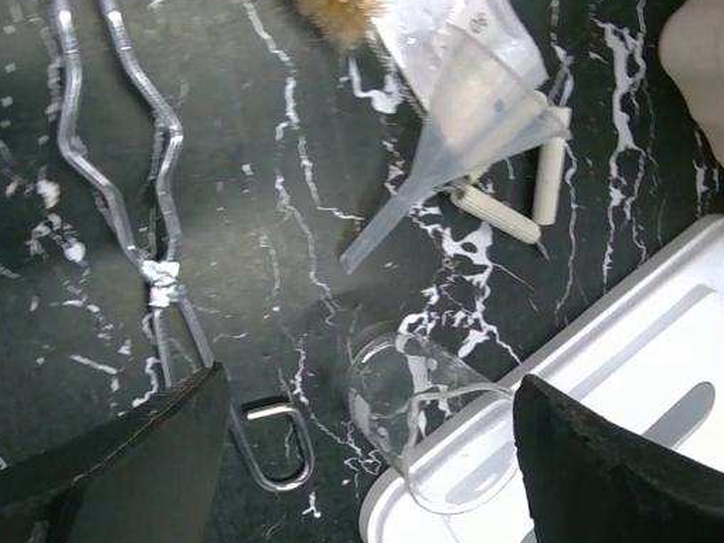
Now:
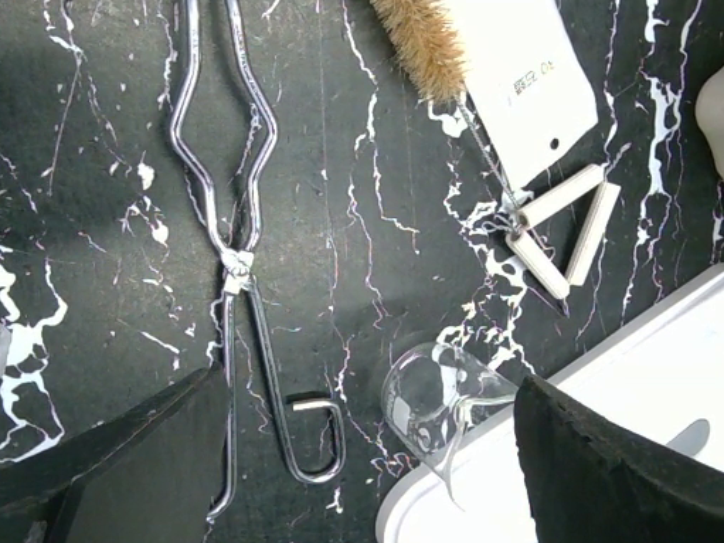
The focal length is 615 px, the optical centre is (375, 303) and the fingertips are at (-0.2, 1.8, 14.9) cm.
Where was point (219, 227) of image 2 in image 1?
[136, 239]
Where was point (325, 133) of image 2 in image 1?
[241, 126]
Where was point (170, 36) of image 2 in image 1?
[51, 40]
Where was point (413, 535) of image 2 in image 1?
[399, 533]
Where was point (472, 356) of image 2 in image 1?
[439, 345]
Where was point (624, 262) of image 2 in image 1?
[598, 226]
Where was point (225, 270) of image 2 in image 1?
[149, 282]
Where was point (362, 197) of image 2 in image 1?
[293, 189]
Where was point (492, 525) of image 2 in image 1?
[486, 513]
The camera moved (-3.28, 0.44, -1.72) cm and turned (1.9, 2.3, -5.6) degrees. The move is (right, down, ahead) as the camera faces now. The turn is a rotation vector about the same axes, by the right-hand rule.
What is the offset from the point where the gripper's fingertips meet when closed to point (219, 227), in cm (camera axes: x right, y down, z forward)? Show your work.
Same point in image 1: (136, 239)
Lens distortion: small
Corrected for the turn = (136, 239) rotated by (-1.9, -2.3, 5.6) degrees = (115, 234)
Disparity in x = 115 - 219 = -104 px
Pixels from centre = 115 - 375 = -260 px
Depth = (focal length * move right - pixels from centre * move ahead) / disparity = (615 * (-3.28) - (-260) * (-1.72)) / (-104) = (-2017.2 - 447.2) / (-104) = -2464.4 / (-104) = 23.7 cm
Right of the camera = (x - centre x) * depth / focal length = (219 - 375) * 23.7 / 615 = -6.0 cm
Down from the camera = (y - centre y) * depth / focal length = (227 - 303) * 23.7 / 615 = -2.9 cm
From the fingertips = (right, down, depth) - fingertips = (-6.0, -2.9, 23.7) - (-0.2, 1.8, 14.9) = (-5.8, -4.7, 8.8) cm
Between the fingers? no
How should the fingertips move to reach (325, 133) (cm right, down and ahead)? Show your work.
Same point in image 1: (241, 126)
Lens distortion: small
Corrected for the turn = (241, 126) rotated by (-1.9, -2.3, 5.6) degrees = (233, 133)
Disparity in x = 233 - 325 = -92 px
Pixels from centre = 233 - 375 = -142 px
Depth = (focal length * move right - pixels from centre * move ahead) / disparity = (615 * (-3.28) - (-142) * (-1.72)) / (-92) = (-2017.2 - 244.24) / (-92) = -2261.44 / (-92) = 24.6 cm
Right of the camera = (x - centre x) * depth / focal length = (325 - 375) * 24.6 / 615 = -2.0 cm
Down from the camera = (y - centre y) * depth / focal length = (133 - 303) * 24.6 / 615 = -6.8 cm
From the fingertips = (right, down, depth) - fingertips = (-2.0, -6.8, 24.6) - (-0.2, 1.8, 14.9) = (-1.8, -8.6, 9.7) cm
Between the fingers? no
